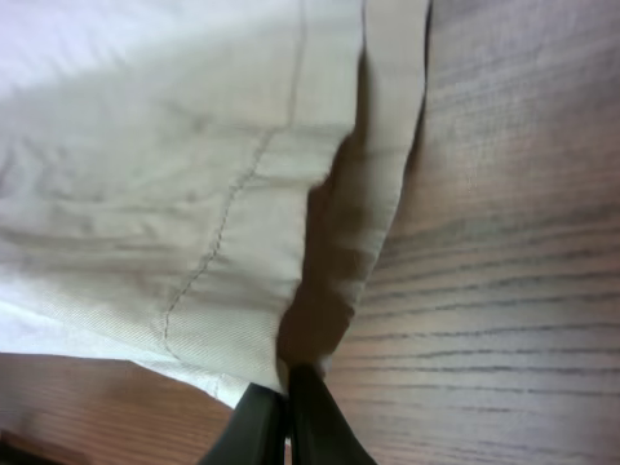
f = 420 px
Relative to the camera, the spot at (614, 349) sits at a depth of 16.1 centimetres.
When the spot at (138, 398) and the spot at (505, 318) are compared by distance to the camera, the closer is the spot at (505, 318).
From the look of it, the spot at (251, 75) is 19.3 centimetres from the camera.
Between the spot at (346, 21) and the spot at (202, 424), the lens is nearest to the spot at (346, 21).
The z-distance from the camera to the spot at (372, 175) is 18.4 centimetres.
